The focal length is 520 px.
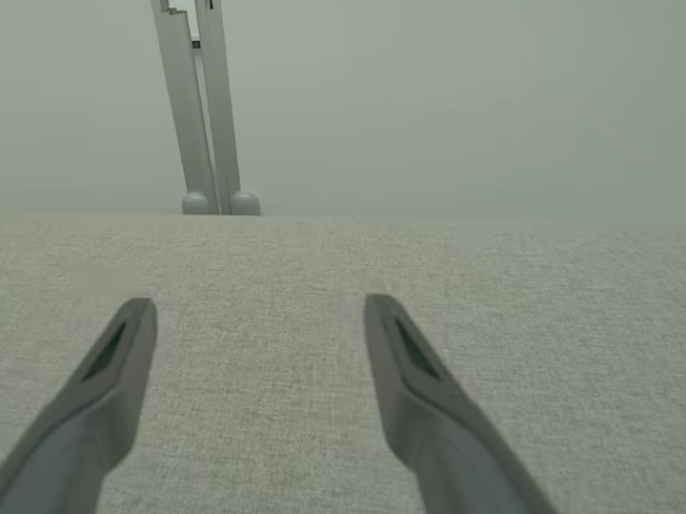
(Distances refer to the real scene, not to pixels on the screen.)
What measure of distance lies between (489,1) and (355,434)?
511 mm

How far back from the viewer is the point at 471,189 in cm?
68.4

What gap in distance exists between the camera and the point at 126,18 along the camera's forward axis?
57.3 cm

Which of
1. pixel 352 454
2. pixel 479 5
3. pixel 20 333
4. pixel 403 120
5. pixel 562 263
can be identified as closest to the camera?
pixel 352 454

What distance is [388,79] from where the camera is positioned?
0.612 metres

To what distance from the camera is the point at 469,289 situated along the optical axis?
0.293 metres

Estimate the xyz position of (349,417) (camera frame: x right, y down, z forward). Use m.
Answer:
(0.002, 0.065, 0.212)

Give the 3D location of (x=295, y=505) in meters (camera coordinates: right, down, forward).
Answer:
(-0.016, 0.087, 0.178)

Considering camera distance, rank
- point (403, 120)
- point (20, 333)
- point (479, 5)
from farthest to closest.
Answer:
point (403, 120), point (479, 5), point (20, 333)

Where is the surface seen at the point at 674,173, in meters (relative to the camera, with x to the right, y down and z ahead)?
(0.374, -0.094, 0.669)

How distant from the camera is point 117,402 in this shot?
2.96 inches

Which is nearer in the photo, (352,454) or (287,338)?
(352,454)

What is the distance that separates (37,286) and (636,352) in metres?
0.312

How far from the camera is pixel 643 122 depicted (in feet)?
2.089

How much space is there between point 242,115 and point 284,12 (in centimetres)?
12.8

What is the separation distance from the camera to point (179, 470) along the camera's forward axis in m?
0.186

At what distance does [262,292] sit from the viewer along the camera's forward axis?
283 mm

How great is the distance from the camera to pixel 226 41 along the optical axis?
589 millimetres

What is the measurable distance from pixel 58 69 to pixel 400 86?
418 millimetres

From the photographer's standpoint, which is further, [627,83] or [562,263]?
[627,83]

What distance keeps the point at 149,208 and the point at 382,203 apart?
1.050 feet

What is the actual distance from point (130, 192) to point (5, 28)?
9.98 inches

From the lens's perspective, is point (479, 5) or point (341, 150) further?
point (341, 150)
